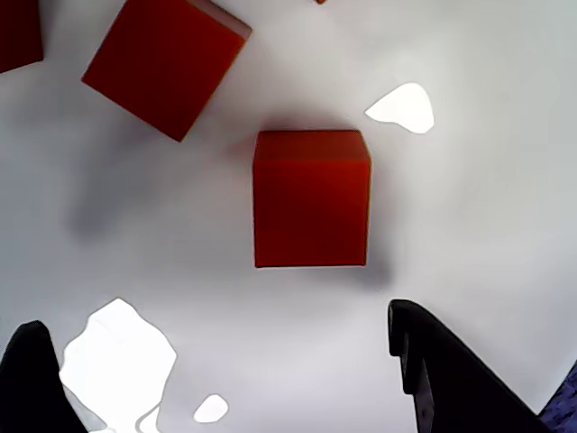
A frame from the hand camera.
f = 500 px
Operator: i need the depth for pixel (x=273, y=96)
(1) 196 millimetres
(2) 95 millimetres
Robot: 2
Operator: Give the depth of pixel (x=160, y=253) relative to the camera.
(1) 103 millimetres
(2) 47 millimetres
(3) 10 millimetres
(4) 22 millimetres
Robot: 1
Operator: Work out how far pixel (x=119, y=291) is from the camera's viewpoint.
(1) 105 millimetres
(2) 63 millimetres
Robot: 1
Operator: From the camera, how far is pixel (x=37, y=109)?
(1) 89 millimetres
(2) 43 millimetres
(3) 20 millimetres
(4) 186 millimetres
Robot: 1
Operator: How far off is pixel (x=526, y=129) from whoever took this picture?
(1) 151 millimetres
(2) 70 millimetres
(3) 103 millimetres
(4) 223 millimetres
Robot: 3
Operator: Find the depth of pixel (x=548, y=118).
(1) 102 millimetres
(2) 50 millimetres
Robot: 1
Operator: Give the depth of pixel (x=460, y=263) relative to the camera.
(1) 66 millimetres
(2) 111 millimetres
Robot: 2
